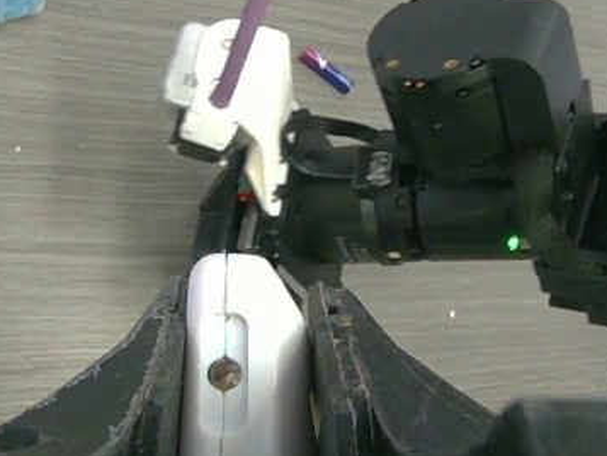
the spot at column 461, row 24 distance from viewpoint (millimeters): 259
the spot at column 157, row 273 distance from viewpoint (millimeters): 431
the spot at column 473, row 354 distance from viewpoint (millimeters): 519
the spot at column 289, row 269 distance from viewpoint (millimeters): 343
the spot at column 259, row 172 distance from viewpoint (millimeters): 304
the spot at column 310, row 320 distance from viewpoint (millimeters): 125
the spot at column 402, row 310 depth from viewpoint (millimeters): 503
